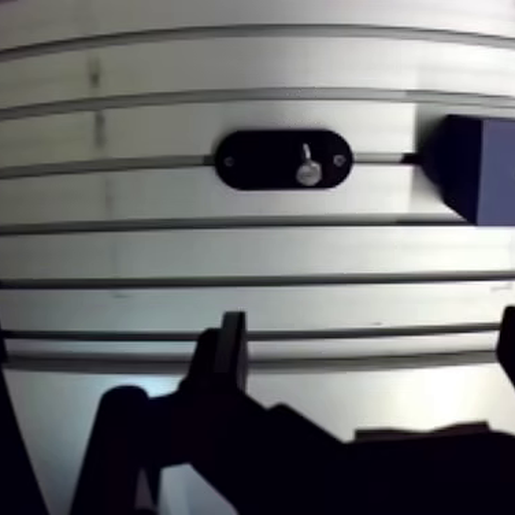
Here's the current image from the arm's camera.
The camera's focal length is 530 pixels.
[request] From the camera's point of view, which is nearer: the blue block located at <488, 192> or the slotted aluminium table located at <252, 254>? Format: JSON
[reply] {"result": "blue block"}
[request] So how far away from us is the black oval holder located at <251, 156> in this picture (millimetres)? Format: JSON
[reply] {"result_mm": 389}
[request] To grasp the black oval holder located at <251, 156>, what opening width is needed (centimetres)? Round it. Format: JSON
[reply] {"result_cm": 5}
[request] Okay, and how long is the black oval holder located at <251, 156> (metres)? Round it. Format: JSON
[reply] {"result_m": 0.11}
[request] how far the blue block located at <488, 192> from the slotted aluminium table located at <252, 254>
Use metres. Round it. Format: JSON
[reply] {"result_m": 0.19}
